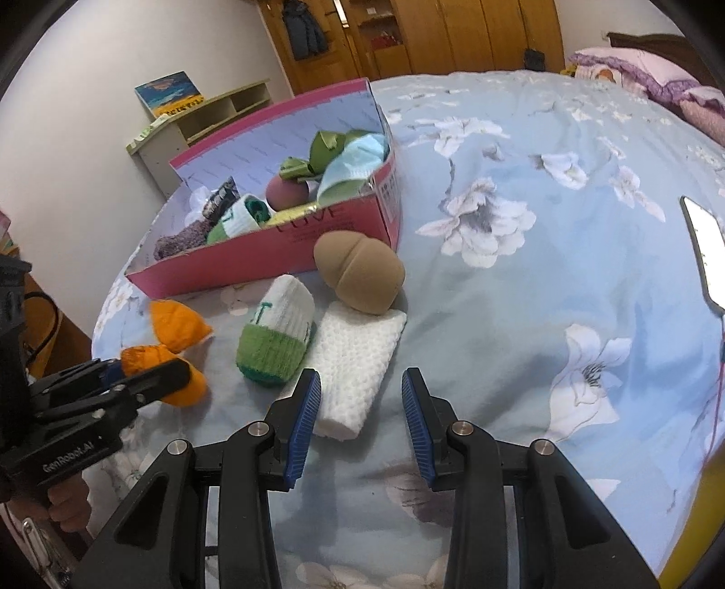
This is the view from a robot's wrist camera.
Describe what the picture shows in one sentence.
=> Black grippers are held over a bed with a blue floral cover, where several rolled-up socks lie in front of an open pink box holding more rolled items.
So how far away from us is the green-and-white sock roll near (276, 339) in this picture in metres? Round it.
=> approx. 0.13 m
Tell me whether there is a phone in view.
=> Yes, at the right edge.
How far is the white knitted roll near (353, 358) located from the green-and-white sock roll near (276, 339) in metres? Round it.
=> approx. 0.04 m
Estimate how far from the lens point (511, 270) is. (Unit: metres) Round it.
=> approx. 0.15 m
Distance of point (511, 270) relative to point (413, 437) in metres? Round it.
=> approx. 0.11 m
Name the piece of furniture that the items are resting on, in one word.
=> Bed
